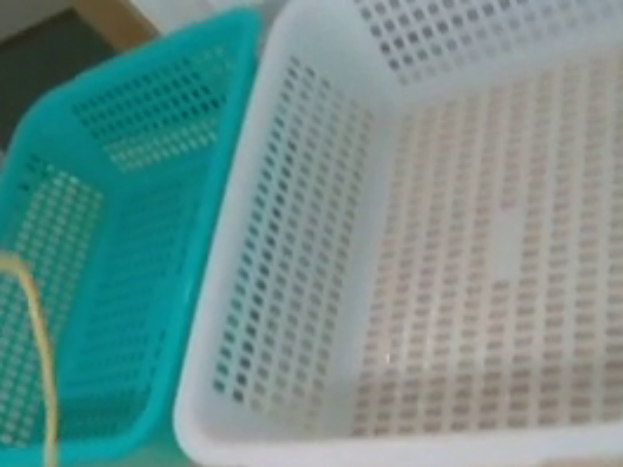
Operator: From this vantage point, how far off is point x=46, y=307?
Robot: about 75.9 cm
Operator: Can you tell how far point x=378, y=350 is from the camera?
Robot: about 57.5 cm
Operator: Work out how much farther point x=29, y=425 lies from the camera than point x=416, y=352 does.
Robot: about 15.2 cm
